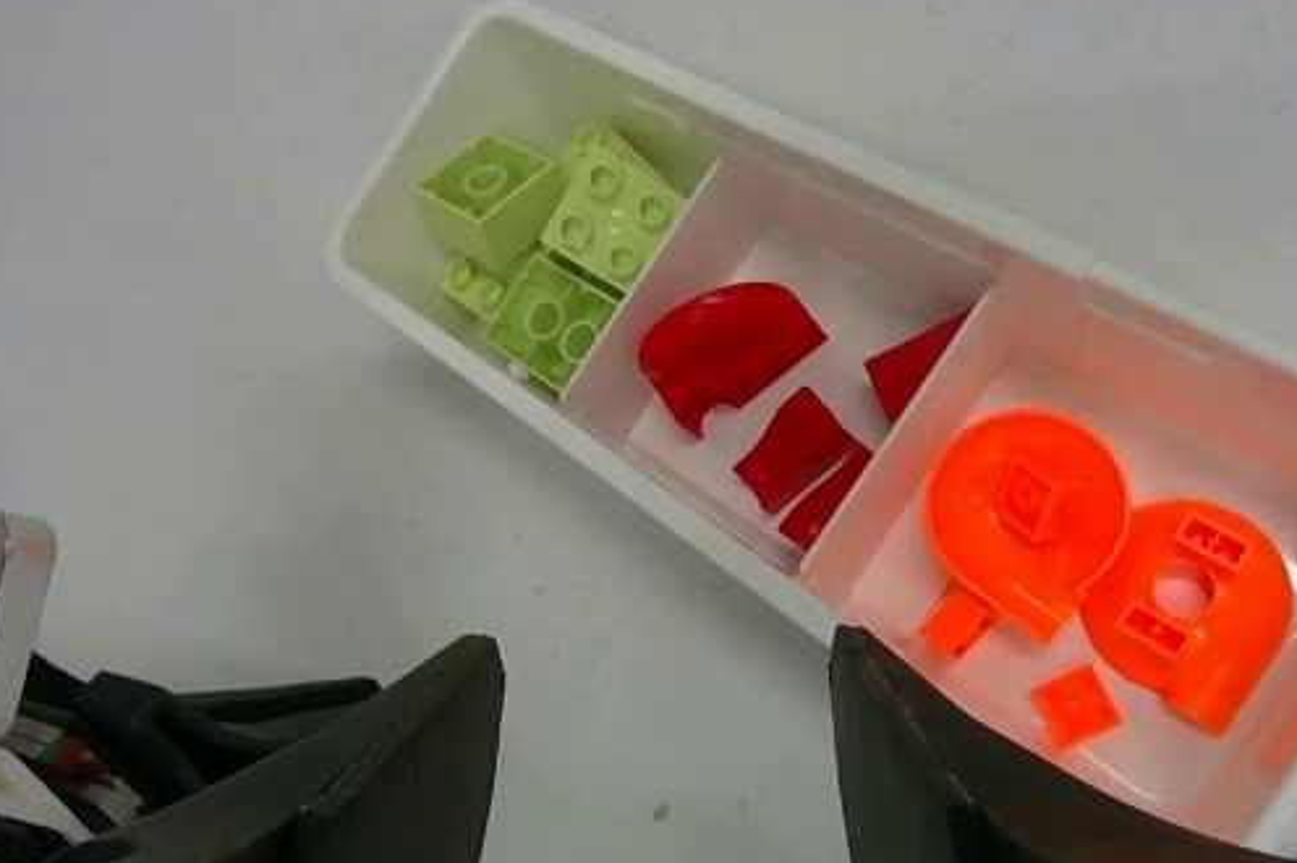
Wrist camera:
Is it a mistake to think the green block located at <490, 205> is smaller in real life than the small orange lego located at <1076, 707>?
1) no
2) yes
2) yes
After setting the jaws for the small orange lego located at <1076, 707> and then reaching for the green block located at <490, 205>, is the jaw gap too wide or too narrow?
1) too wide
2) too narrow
2) too narrow
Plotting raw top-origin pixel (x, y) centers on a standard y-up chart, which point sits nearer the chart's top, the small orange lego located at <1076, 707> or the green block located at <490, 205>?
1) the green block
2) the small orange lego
2) the small orange lego
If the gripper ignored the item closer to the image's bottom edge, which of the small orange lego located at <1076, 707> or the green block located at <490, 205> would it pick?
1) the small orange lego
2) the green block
2) the green block
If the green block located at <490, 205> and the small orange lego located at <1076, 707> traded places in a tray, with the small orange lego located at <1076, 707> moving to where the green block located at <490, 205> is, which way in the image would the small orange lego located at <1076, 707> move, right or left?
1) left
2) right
1) left
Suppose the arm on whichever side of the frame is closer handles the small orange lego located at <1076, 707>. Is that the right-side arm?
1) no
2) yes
2) yes
